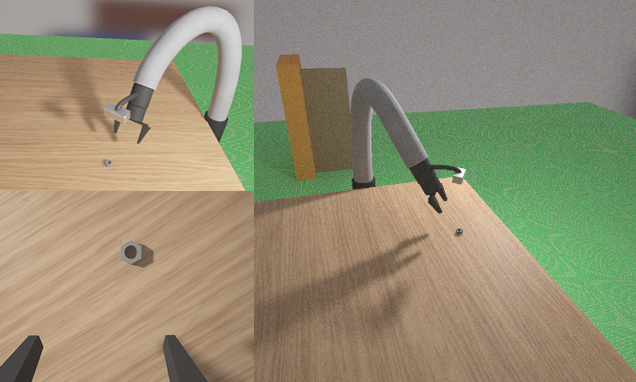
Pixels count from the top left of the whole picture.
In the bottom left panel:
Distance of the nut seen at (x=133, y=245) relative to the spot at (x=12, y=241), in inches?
4.7in or so.

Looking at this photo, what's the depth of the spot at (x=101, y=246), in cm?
Estimated at 17.1cm.

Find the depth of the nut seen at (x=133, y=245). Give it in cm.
The depth is 16.3cm.

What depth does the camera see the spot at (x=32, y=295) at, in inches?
It's 6.8in away.

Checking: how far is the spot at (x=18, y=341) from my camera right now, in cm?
Roughly 17.6cm.

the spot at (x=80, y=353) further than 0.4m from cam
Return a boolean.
False

